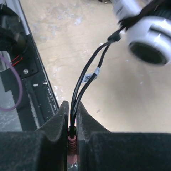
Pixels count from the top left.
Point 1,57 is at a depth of 46 cm.
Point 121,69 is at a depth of 44 cm.
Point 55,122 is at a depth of 9 cm.
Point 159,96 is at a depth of 42 cm.
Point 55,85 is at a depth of 44 cm.
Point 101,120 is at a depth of 41 cm.
